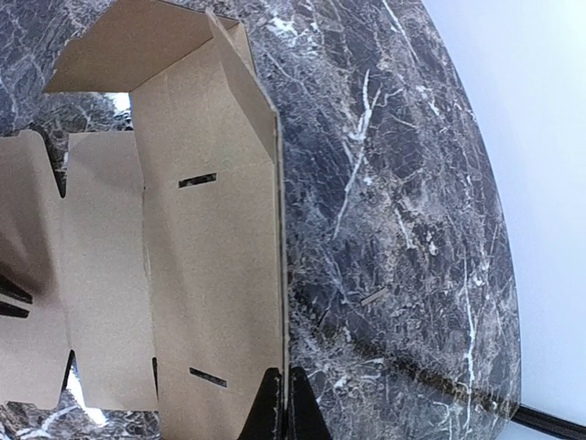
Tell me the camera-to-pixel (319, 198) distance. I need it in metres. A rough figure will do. 0.25 metres
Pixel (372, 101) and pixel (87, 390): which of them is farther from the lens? pixel (372, 101)
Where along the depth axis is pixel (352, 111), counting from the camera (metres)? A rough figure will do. 0.27 metres
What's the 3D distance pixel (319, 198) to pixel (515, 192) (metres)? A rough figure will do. 0.33 metres
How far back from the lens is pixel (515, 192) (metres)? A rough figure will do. 0.37 metres
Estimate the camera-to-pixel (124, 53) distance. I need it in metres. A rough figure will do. 0.14 metres
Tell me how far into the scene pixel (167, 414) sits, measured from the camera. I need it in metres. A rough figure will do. 0.17 metres
